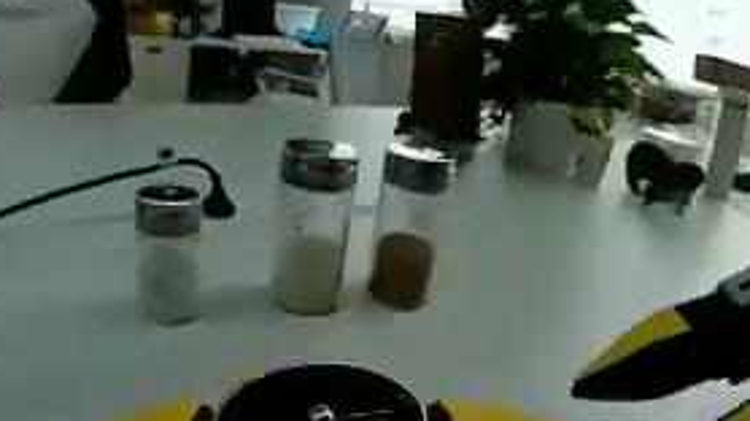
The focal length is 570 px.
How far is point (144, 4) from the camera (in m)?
2.90
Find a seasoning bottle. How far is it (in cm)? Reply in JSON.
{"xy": [316, 168], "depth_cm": 38.3}
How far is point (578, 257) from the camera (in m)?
0.58
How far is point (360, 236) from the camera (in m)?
0.58
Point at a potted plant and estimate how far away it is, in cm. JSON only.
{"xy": [562, 55], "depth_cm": 90.9}
